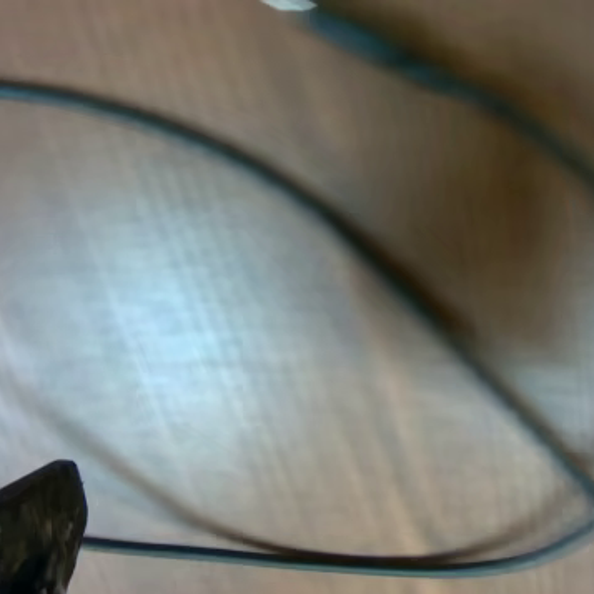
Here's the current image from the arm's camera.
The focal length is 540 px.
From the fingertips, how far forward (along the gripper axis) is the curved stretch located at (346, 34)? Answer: 7.1 cm.
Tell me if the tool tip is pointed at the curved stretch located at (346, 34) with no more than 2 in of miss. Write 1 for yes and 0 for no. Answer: 0
